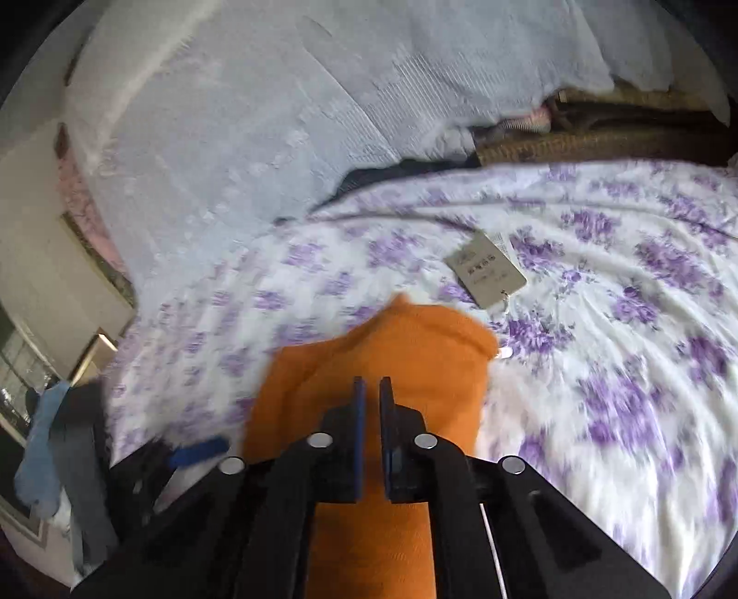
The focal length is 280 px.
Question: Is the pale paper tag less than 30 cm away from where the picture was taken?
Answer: Yes

